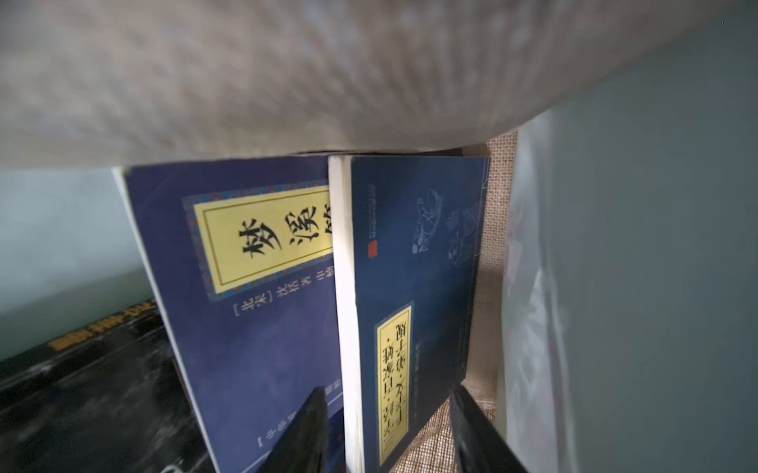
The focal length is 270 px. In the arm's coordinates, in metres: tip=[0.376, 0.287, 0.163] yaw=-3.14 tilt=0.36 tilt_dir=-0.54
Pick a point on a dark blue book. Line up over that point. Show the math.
Dark blue book: at (414, 286)
Where the gripper would land: (417, 304)
Gap right in the picture ~ -0.002 m
Gap up in the picture ~ 0.010 m
Picture right, in the arm's axes = (cos(yaw), sin(yaw)) = (cos(-3.14), sin(-3.14)) = (-1.000, -0.002)
Picture up, in the arm's axes = (-sin(yaw), cos(yaw)) = (0.002, -1.000)
Move = gap right * picture right + gap up * picture up = -0.002 * (-1.000, -0.002) + 0.010 * (0.002, -1.000) = (0.002, -0.010) m
Target = tip + move = (0.376, 0.287) + (0.002, -0.010) = (0.378, 0.277) m
Length of the move = sqrt(0.002**2 + (-0.010)**2) = 0.010 m
Lined up before the move (within 0.02 m)? 0.010 < 0.02, so yes
